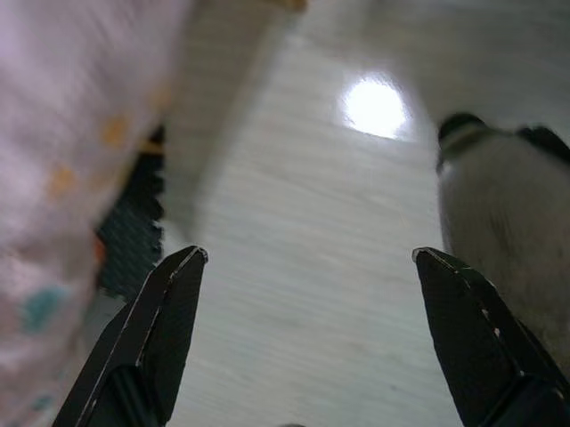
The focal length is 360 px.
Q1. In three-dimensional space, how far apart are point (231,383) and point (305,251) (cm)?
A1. 40.3 centimetres.

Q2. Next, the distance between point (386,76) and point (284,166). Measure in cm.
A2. 22.8 centimetres.

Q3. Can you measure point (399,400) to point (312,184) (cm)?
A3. 52.3 centimetres.

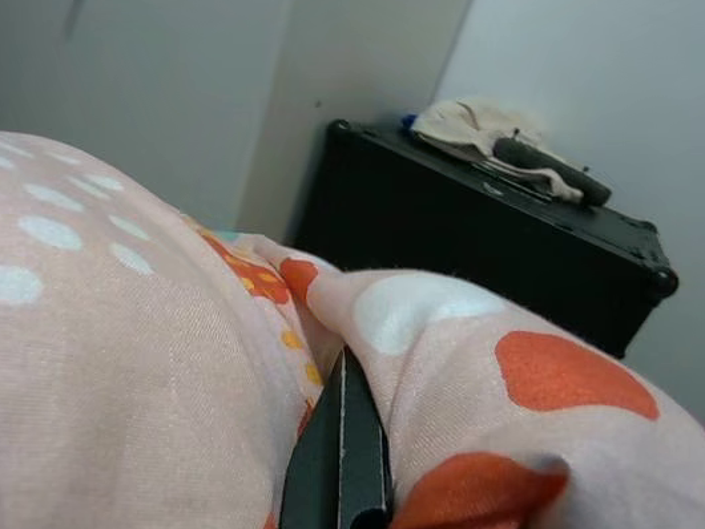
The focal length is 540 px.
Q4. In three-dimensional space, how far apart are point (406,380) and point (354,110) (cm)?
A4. 84.0 centimetres.

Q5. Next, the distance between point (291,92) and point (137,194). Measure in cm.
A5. 62.6 centimetres.

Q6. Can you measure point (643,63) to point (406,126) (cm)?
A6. 41.5 centimetres.

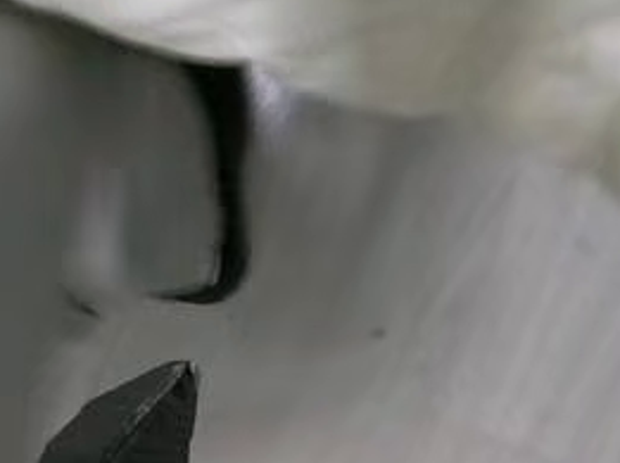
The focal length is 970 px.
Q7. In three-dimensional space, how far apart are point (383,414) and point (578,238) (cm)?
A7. 17.6 centimetres.

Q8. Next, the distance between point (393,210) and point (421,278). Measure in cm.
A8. 5.0 centimetres.

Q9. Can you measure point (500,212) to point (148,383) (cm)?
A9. 52.0 centimetres.

